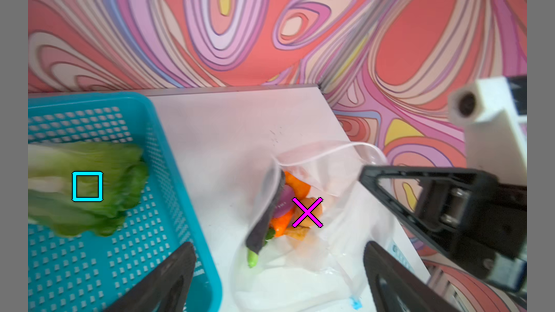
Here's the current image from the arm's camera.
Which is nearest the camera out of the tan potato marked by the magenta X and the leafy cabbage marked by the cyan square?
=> the leafy cabbage
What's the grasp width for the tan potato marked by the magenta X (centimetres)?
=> 5.8 cm
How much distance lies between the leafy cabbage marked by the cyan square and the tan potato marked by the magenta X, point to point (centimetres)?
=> 35.6 cm
